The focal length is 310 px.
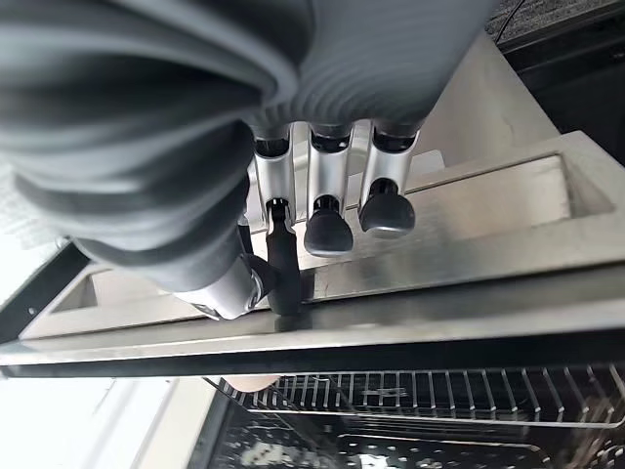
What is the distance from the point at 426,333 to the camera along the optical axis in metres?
0.08

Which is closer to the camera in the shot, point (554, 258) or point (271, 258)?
point (554, 258)

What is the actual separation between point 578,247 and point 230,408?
49.1 centimetres

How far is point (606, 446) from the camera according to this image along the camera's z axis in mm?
294

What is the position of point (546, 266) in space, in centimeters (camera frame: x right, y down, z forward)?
(6.6, 0.4, 8.1)

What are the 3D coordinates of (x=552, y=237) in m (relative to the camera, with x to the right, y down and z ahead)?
(0.072, -0.004, 0.087)

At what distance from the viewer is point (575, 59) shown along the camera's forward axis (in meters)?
0.48

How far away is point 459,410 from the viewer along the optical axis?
14.11 inches

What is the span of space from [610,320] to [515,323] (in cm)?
1.9

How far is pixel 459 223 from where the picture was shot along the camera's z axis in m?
0.11

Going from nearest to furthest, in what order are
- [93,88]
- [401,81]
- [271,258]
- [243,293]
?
[93,88] < [401,81] < [243,293] < [271,258]

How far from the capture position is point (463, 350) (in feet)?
0.28

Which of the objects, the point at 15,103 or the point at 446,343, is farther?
the point at 446,343

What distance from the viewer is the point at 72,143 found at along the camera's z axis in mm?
41

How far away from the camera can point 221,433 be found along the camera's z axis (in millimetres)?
449

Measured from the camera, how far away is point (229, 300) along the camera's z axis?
0.09 meters

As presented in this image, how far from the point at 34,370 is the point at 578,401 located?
0.48 m

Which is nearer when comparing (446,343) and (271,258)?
(446,343)

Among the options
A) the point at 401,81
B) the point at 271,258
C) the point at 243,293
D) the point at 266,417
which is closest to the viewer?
the point at 401,81

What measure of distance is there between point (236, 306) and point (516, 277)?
80mm

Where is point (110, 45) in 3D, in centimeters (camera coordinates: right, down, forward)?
(-2.5, -2.7, 4.0)

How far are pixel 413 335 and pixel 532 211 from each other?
6.3cm
